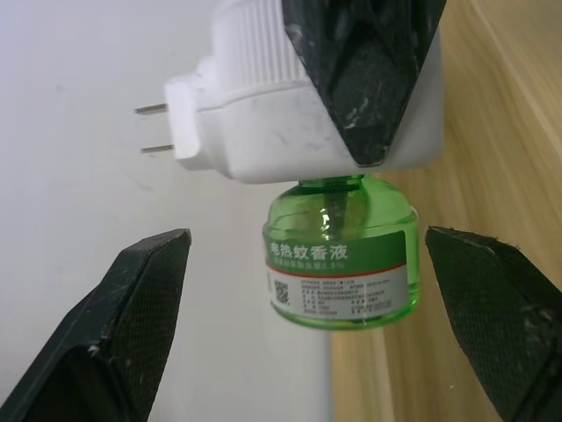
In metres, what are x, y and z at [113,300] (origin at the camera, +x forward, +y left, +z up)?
(0.063, 0.030, -0.017)

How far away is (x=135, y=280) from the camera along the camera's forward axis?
6.7cm

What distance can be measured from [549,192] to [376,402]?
173mm

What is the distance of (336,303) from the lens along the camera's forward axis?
9.1cm

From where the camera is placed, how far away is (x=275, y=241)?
95 millimetres

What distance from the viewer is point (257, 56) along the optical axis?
2.79 inches

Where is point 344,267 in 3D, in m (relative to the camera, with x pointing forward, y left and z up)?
(0.089, -0.017, -0.015)

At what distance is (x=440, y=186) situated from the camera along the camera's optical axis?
0.835 feet

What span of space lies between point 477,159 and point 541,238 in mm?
72

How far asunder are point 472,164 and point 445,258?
184 millimetres

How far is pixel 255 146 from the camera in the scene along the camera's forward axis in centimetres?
7.8

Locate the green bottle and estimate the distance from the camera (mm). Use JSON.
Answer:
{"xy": [342, 269], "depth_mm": 89}

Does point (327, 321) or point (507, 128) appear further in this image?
point (507, 128)

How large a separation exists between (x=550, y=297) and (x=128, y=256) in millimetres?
84

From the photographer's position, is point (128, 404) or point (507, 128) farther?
point (507, 128)

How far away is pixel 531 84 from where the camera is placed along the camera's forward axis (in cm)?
22.6

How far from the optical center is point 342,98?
6.5cm

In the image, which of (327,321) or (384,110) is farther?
(327,321)
